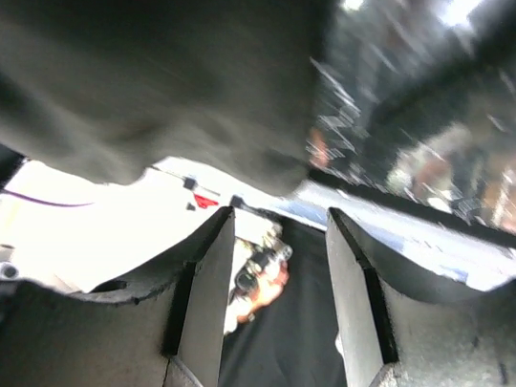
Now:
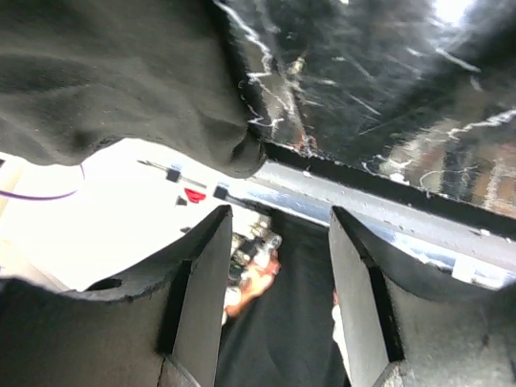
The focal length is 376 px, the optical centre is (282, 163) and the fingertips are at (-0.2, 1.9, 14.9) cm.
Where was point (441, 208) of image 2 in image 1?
[451, 222]
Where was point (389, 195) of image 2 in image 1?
[401, 209]
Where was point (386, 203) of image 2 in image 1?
[396, 216]
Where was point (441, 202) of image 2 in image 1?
[451, 216]
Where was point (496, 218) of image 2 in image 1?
[505, 233]
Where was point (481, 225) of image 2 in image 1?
[489, 239]
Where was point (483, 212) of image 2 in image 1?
[492, 227]
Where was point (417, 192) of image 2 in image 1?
[427, 207]
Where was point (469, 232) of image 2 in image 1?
[479, 245]
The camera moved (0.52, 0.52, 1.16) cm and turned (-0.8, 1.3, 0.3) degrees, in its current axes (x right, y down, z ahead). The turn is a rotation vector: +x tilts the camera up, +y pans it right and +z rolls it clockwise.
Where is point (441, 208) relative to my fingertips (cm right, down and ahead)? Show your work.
In image 1: (451, 222)
Lens distortion: small
With the camera's turn undone = (451, 222) rotated by (0.8, -1.3, -0.3) degrees = (441, 215)
Parallax in y = 215 − 208 = 7 px, too small to triangulate
Estimated depth ≈ 16.8 cm
Right of the camera = (x − centre x) × depth / focal length = (441 − 282) × 16.8 / 376 = 7.1 cm
Down from the camera = (y − centre y) × depth / focal length = (208 − 163) × 16.8 / 376 = 2.0 cm
Offset = (right, down, depth) − fingertips = (7.1, 2.0, 16.8) − (-0.2, 1.9, 14.9) = (7.3, 0.1, 1.9) cm
Is that point where the fingertips would close? no
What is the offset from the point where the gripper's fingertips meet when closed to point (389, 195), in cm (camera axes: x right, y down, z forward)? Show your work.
In image 1: (401, 209)
Lens distortion: small
With the camera's turn undone = (401, 209) rotated by (0.8, -1.3, -0.3) degrees = (392, 203)
Parallax in y = 203 − 195 = 8 px, too small to triangulate
Estimated depth ≈ 17.5 cm
Right of the camera = (x − centre x) × depth / focal length = (389 − 282) × 17.5 / 376 = 5.0 cm
Down from the camera = (y − centre y) × depth / focal length = (195 − 163) × 17.5 / 376 = 1.5 cm
Offset = (right, down, depth) − fingertips = (5.0, 1.5, 17.5) − (-0.2, 1.9, 14.9) = (5.2, -0.4, 2.6) cm
Is that point where the fingertips would close? no
